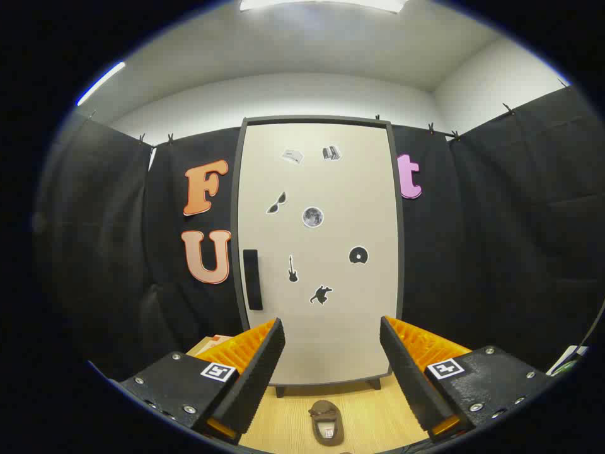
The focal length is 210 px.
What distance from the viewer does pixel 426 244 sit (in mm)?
942

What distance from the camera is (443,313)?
2.914ft

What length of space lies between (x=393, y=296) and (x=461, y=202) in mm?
912

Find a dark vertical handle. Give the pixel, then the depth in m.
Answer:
[253,279], 0.375 m

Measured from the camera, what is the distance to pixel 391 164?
410 mm

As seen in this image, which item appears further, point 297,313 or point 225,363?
point 297,313

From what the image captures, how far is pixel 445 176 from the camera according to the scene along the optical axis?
951 mm

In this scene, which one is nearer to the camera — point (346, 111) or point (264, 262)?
point (264, 262)

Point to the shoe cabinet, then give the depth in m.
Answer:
(318, 252), 0.400 m

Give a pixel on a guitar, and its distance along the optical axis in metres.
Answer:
(293,269), 0.398 metres

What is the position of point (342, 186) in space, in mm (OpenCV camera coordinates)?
(80, -94, 409)

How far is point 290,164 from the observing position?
1.360 feet

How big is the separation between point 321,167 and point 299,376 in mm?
560

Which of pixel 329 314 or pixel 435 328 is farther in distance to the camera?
pixel 435 328

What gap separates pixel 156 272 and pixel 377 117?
1614mm

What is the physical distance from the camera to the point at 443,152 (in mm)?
962

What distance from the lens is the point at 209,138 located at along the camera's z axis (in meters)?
1.00

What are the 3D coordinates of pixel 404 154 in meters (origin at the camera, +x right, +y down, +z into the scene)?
(0.550, -0.472, 0.987)

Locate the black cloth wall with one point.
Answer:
[520,221]

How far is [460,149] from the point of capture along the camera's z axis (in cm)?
84.7

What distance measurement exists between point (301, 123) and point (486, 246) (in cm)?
103.1
